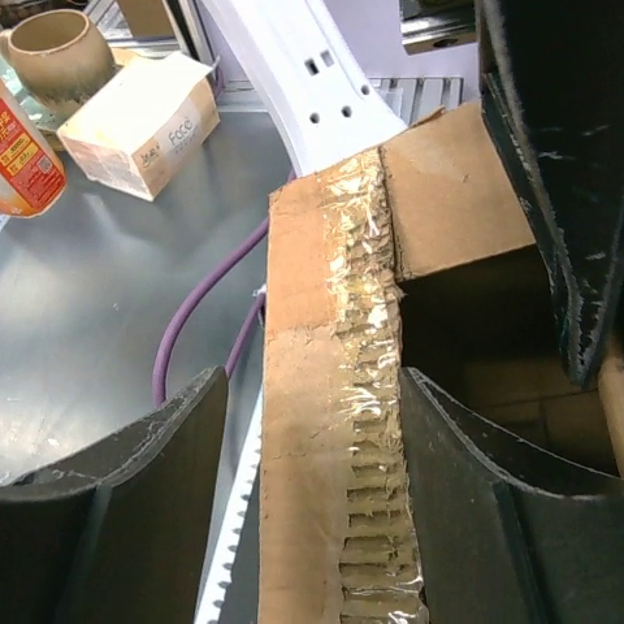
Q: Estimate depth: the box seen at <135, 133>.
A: 46 cm.
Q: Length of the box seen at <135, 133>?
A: 17 cm.
